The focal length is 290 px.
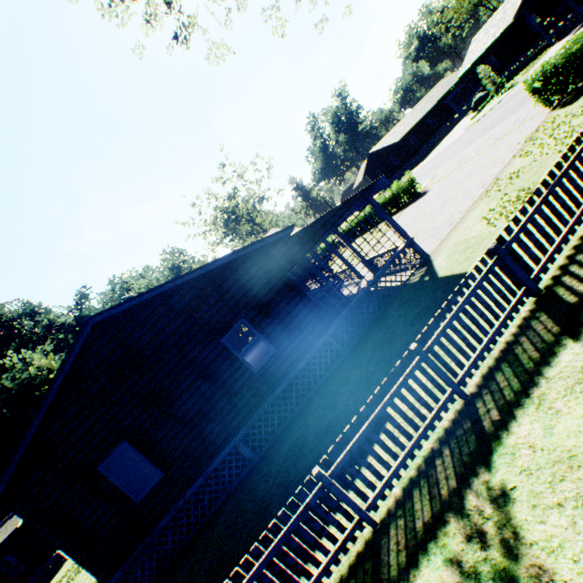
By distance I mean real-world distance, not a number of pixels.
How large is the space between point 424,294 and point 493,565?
6954 mm

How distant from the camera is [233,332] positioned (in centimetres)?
2906

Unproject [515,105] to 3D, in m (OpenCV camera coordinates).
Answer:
(15.61, -13.00, 20.34)

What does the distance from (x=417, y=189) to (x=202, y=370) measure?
2214 cm

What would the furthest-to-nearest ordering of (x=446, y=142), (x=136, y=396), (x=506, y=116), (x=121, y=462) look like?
(x=446, y=142) > (x=506, y=116) > (x=121, y=462) > (x=136, y=396)

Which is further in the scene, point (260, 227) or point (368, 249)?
point (260, 227)

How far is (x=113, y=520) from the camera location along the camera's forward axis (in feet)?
27.9

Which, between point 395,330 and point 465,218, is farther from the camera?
point 465,218

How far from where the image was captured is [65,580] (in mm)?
17641

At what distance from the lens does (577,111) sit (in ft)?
35.3

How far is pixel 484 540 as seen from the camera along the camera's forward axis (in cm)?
330

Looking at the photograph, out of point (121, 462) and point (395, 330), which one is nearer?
point (395, 330)

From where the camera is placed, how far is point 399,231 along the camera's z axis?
11148 millimetres

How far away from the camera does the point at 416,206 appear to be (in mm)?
20469

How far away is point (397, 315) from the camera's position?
31.2 feet

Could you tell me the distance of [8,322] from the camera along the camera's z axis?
39531 mm

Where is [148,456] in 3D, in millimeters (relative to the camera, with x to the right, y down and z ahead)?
(-4337, 4998, 8812)

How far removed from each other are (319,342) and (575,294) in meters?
6.63

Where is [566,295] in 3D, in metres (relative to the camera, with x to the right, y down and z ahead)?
(4.67, 0.07, 4.96)

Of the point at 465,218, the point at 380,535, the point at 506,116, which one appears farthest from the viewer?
the point at 506,116

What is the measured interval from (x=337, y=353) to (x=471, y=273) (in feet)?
21.5

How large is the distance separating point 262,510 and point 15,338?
2009 inches

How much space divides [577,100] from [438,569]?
1657 centimetres
